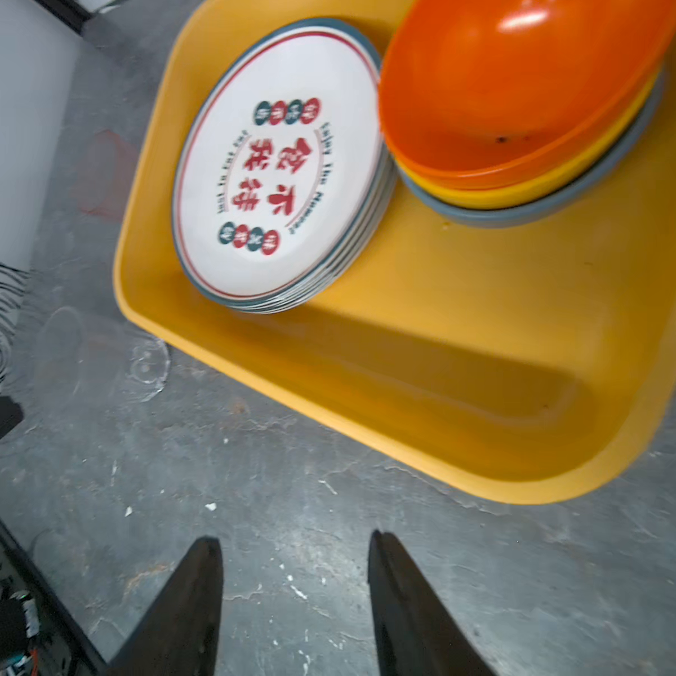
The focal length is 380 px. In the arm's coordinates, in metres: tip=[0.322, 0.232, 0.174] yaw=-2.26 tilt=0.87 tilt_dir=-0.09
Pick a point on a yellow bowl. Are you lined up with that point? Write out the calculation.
Yellow bowl: pixel (498, 198)
Where the gripper would land if lowered straight down: (437, 476)
Error right in the image ≈ 0.051 m
Error up in the image ≈ 0.122 m
Image right, in the arm's axes = (cos(yaw), sin(yaw)) = (cos(-2.26), sin(-2.26)) = (-0.636, -0.772)
Image up, in the arm's axes = (-sin(yaw), cos(yaw)) = (0.772, -0.636)
Move = error right * image right + error up * image up = 0.051 * (-0.636, -0.772) + 0.122 * (0.772, -0.636) = (0.062, -0.117) m
New position = tip + move = (0.322, 0.232) + (0.062, -0.117) = (0.384, 0.115) m
Distance to move = sqrt(0.062^2 + (-0.117)^2) = 0.132 m
Lined up (within 0.02 m)? 0.132 >= 0.02, so no
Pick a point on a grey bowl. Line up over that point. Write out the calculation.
Grey bowl: pixel (536, 209)
Where the gripper would land if lowered straight down: (437, 476)
Error right in the image ≈ 0.065 m
Error up in the image ≈ 0.119 m
Image right, in the arm's axes = (cos(yaw), sin(yaw)) = (cos(-2.26), sin(-2.26)) = (-0.636, -0.772)
Image up, in the arm's axes = (-sin(yaw), cos(yaw)) = (0.772, -0.636)
Move = error right * image right + error up * image up = 0.065 * (-0.636, -0.772) + 0.119 * (0.772, -0.636) = (0.051, -0.126) m
New position = tip + move = (0.322, 0.232) + (0.051, -0.126) = (0.373, 0.106) m
Distance to move = sqrt(0.051^2 + (-0.126)^2) = 0.136 m
Already lined up (within 0.02 m)? 0.136 >= 0.02, so no
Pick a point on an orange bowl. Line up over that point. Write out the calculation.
Orange bowl: pixel (509, 80)
Where the gripper would land if lowered straight down: (437, 476)
Error right in the image ≈ 0.061 m
Error up in the image ≈ 0.179 m
Image right, in the arm's axes = (cos(yaw), sin(yaw)) = (cos(-2.26), sin(-2.26)) = (-0.636, -0.772)
Image up, in the arm's axes = (-sin(yaw), cos(yaw)) = (0.772, -0.636)
Move = error right * image right + error up * image up = 0.061 * (-0.636, -0.772) + 0.179 * (0.772, -0.636) = (0.099, -0.161) m
New position = tip + move = (0.322, 0.232) + (0.099, -0.161) = (0.421, 0.071) m
Distance to move = sqrt(0.099^2 + (-0.161)^2) = 0.189 m
Already lined up (within 0.02 m)? 0.189 >= 0.02, so no
